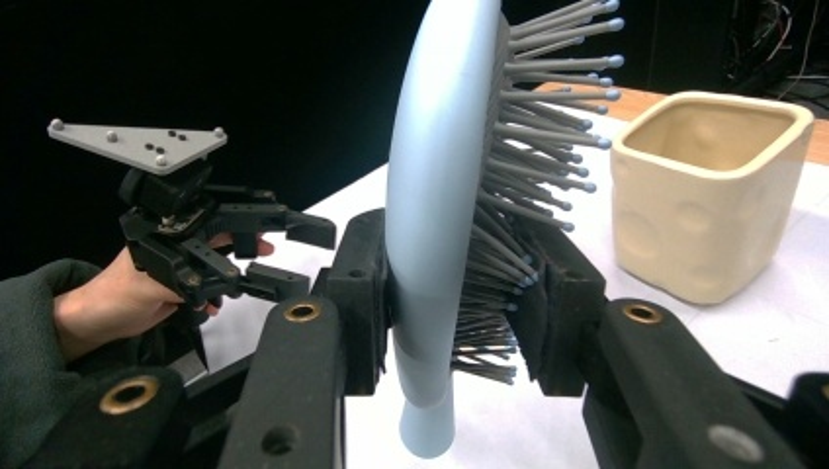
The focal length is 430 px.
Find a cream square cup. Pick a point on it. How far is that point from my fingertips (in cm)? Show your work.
Where the fingertips would meet: pixel (447, 259), depth ≈ 11.2 cm
Cream square cup: pixel (708, 153), depth ≈ 28.6 cm
Forward = object depth - fingertip depth = 28.6 - 11.2 = 17.4 cm
Right of the fingertips ≈ 19.1 cm
Down from the fingertips ≈ -6.1 cm
Total distance = √(forward² + right² + down²) = √(17.4² + 19.1² + (-6.1)²) = 26.5 cm
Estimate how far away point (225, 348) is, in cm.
38.5
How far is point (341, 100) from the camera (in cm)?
109.8
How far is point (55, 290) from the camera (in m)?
0.312
